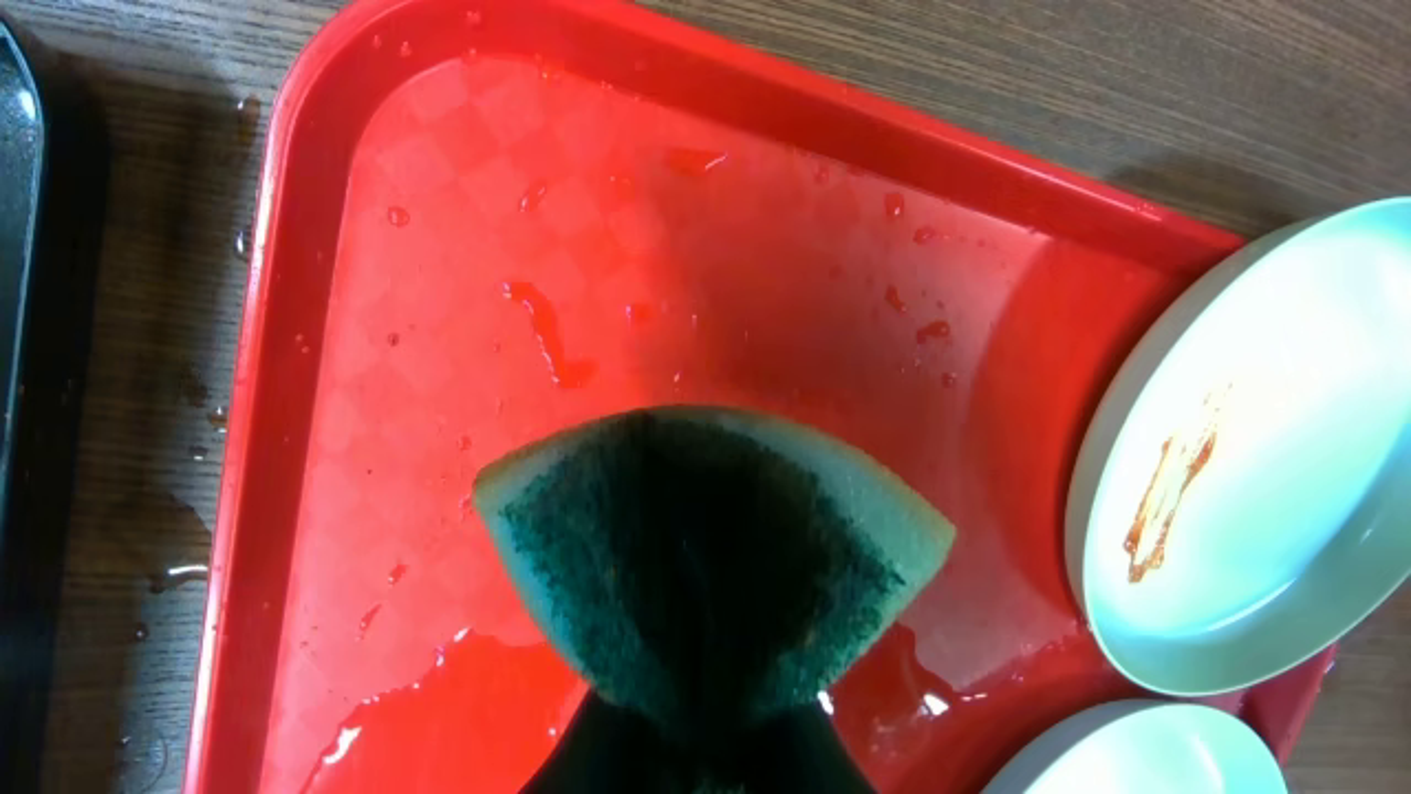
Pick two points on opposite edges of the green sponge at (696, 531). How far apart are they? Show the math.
Actual size ~ 3.3 cm
Opposite edges: (589, 424), (839, 673)
Size in the image = sqrt((839 - 589)**2 + (673 - 424)**2) = 353 px
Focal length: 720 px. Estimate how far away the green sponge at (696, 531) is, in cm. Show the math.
Depth = focal length * actual size / size in the image = 720 * 3.3 / 353 = 6.7 cm
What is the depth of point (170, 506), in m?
0.162
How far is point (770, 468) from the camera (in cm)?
6.8
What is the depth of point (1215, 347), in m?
0.231
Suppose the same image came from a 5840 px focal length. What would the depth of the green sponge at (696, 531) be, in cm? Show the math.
Depth = focal length * actual size / size in the image = 5840 * 3.3 / 353 = 54.6 cm
